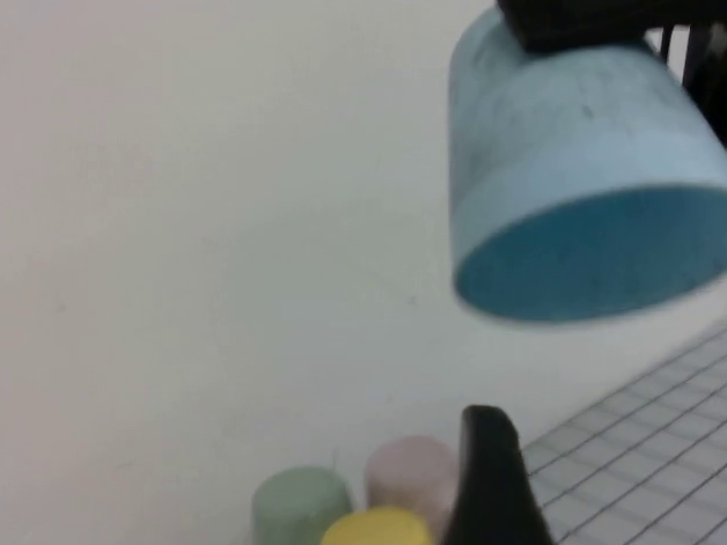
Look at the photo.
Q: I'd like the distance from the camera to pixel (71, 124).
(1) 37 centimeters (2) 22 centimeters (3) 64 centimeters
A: 1
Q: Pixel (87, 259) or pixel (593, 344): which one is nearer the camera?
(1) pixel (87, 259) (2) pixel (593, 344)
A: 1
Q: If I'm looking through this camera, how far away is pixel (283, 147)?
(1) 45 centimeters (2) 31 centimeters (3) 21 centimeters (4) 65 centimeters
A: 1
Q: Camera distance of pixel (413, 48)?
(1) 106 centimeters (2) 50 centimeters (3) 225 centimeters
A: 2
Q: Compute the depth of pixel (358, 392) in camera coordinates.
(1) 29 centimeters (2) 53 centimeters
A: 2
